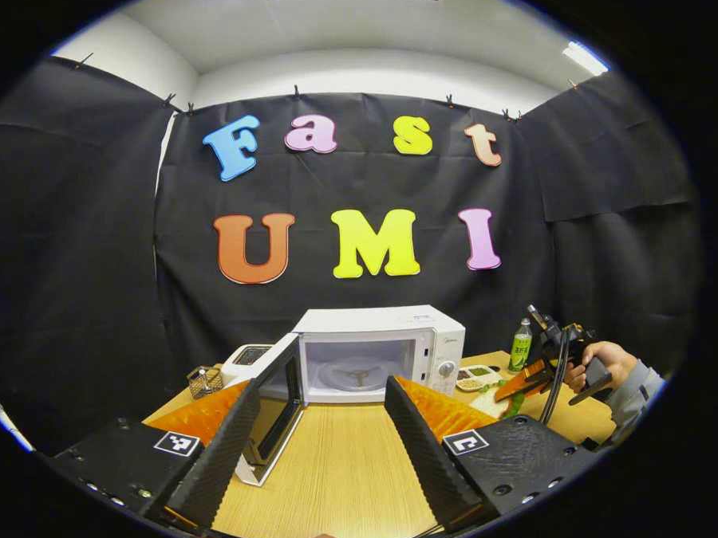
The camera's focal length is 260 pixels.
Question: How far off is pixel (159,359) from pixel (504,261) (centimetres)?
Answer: Just about 156.7 centimetres.

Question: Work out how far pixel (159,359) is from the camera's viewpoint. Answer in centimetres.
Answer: About 72.6 centimetres from the camera.

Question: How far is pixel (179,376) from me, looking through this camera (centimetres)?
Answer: The camera is 80.4 centimetres from pixel (179,376).

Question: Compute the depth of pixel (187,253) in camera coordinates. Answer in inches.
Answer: Pixel (187,253) sits about 33.6 inches away.

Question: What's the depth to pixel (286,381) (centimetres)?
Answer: That's 49.5 centimetres.

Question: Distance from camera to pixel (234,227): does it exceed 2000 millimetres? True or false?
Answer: False

